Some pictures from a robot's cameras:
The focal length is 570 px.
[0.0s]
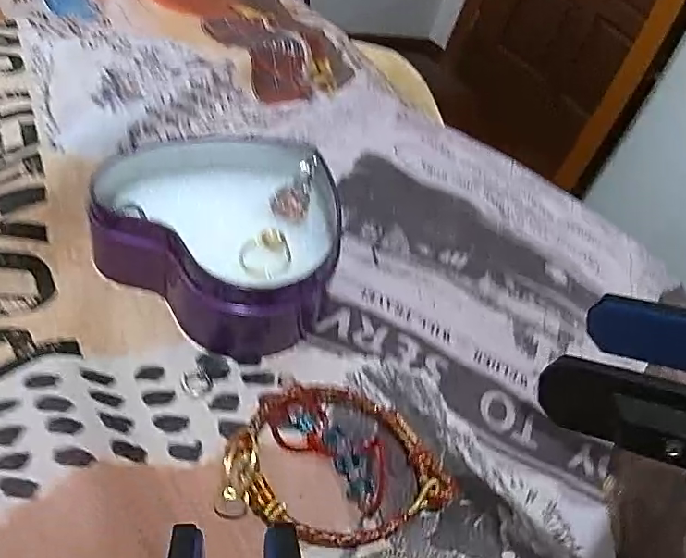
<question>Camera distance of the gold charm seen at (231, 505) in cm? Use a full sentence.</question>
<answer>The gold charm seen at (231, 505) has a depth from the camera of 15.1 centimeters.</answer>
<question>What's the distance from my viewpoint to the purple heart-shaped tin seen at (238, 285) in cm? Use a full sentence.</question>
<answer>Relative to the camera, the purple heart-shaped tin seen at (238, 285) sits at a depth of 17.8 centimeters.</answer>
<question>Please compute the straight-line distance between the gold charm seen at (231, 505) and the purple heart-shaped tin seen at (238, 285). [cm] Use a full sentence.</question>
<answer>A straight line from the gold charm seen at (231, 505) to the purple heart-shaped tin seen at (238, 285) would be 6.8 centimeters long.</answer>
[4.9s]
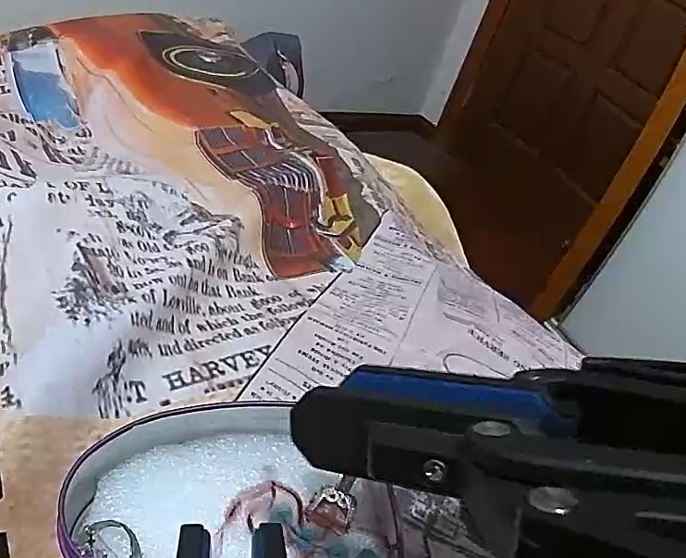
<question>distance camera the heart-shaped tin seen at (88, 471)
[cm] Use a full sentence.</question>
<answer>The estimated depth of the heart-shaped tin seen at (88, 471) from the camera is 14.0 centimeters.</answer>
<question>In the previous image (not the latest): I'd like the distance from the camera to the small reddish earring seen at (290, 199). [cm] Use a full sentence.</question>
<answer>The small reddish earring seen at (290, 199) has a depth from the camera of 22.8 centimeters.</answer>
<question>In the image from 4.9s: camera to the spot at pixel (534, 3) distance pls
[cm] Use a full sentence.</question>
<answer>The camera sees the spot at pixel (534, 3) at a depth of 172.9 centimeters.</answer>
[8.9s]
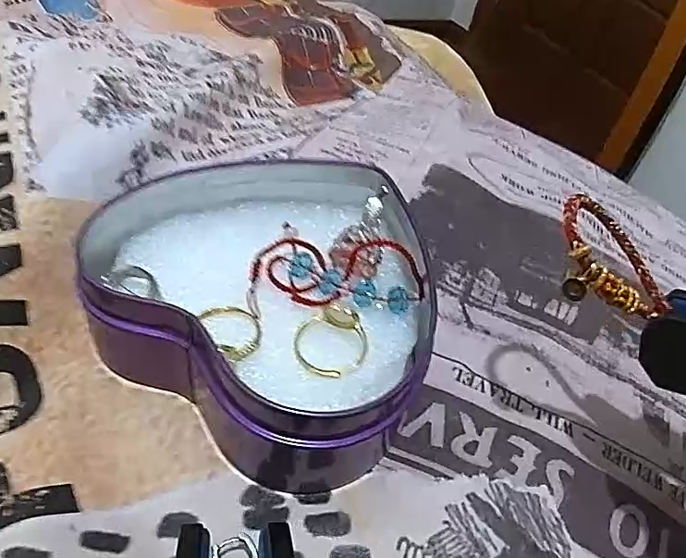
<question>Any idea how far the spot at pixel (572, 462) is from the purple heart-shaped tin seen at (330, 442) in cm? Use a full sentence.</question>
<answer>Measured in 3D, the distance from the spot at pixel (572, 462) to the purple heart-shaped tin seen at (330, 442) is 7.8 centimeters.</answer>
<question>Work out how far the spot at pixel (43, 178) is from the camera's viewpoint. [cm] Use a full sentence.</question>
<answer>In this image, the depth of the spot at pixel (43, 178) is roughly 17.3 centimeters.</answer>
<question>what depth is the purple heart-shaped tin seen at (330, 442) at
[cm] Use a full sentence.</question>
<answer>Looking through the camera, the purple heart-shaped tin seen at (330, 442) is about 12.1 centimeters away.</answer>
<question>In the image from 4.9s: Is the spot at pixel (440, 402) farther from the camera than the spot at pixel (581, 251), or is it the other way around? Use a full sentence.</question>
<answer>Of the spot at pixel (440, 402) and the spot at pixel (581, 251), the more distant from the viewpoint is the spot at pixel (581, 251).</answer>
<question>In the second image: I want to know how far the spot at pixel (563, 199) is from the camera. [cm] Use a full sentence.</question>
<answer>The z-distance from the camera to the spot at pixel (563, 199) is 180.4 centimeters.</answer>
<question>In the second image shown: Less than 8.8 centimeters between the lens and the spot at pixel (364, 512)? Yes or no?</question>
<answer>no</answer>
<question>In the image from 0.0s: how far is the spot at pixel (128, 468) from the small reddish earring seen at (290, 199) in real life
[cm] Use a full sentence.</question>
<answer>The direct distance between the small reddish earring seen at (290, 199) and the spot at pixel (128, 468) works out to 12.6 centimeters.</answer>
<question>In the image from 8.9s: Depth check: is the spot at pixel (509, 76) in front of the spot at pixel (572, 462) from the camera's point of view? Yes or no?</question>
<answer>no</answer>
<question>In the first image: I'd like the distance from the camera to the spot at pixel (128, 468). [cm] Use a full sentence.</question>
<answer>The scene depth at the spot at pixel (128, 468) is 14.4 centimeters.</answer>
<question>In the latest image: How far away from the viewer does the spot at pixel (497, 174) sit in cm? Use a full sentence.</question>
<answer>The z-distance from the camera to the spot at pixel (497, 174) is 25.5 centimeters.</answer>
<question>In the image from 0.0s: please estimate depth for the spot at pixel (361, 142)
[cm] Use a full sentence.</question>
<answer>From where the picture was taken, the spot at pixel (361, 142) is about 32.0 centimeters away.</answer>
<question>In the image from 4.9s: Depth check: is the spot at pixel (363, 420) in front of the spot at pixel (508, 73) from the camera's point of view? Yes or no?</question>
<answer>yes</answer>
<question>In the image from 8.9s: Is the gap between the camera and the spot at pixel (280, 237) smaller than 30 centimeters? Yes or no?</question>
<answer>yes</answer>
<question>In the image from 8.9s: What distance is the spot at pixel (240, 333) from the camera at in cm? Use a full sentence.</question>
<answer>The distance between the lens and the spot at pixel (240, 333) is 14.2 centimeters.</answer>
